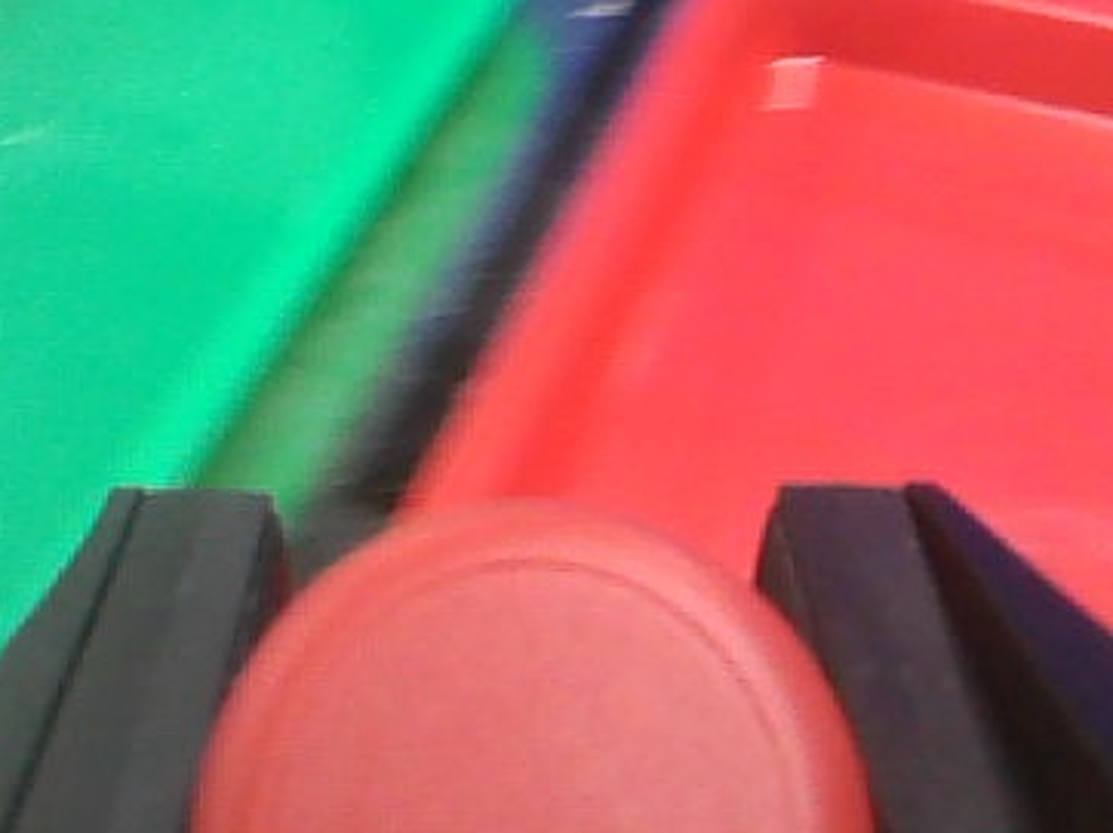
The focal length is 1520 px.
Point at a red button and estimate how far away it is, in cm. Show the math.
Position in the image: (533, 766)
Opposite edges: (216, 740), (850, 740)
Span in pixels = 850 - 216 = 634 px
Actual span ~ 3.5 cm
Depth = focal length * actual span / span in pixels = 1520 * 3.5 / 634 = 8.4 cm
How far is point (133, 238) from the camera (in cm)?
42.8
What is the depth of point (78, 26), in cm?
50.0
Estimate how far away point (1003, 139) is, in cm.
44.5
